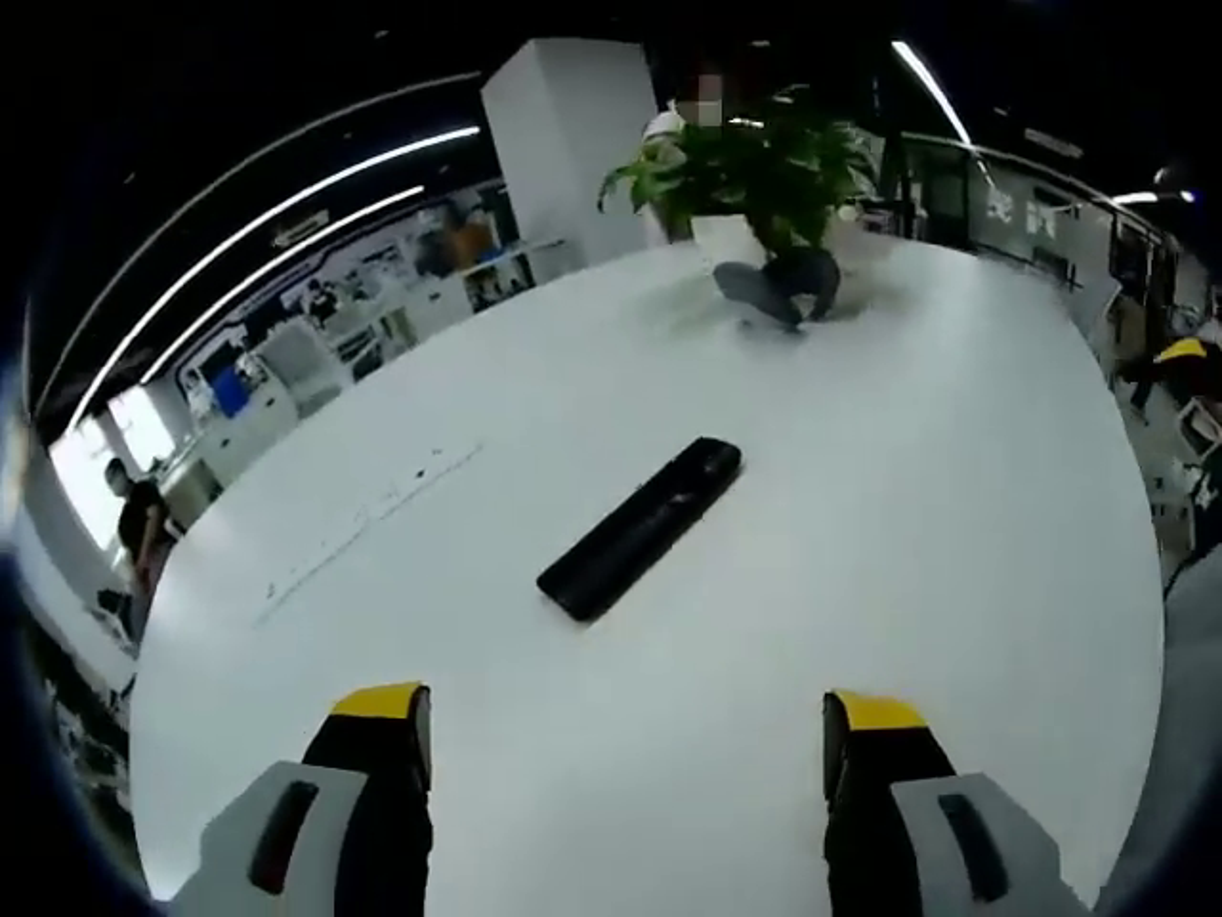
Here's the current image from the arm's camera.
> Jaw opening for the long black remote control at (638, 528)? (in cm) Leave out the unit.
4.1
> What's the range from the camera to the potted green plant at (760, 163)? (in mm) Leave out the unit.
360
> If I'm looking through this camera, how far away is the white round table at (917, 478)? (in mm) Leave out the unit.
231
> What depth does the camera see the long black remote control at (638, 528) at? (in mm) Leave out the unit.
238
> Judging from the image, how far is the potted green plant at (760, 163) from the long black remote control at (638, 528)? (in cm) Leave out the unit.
46.7
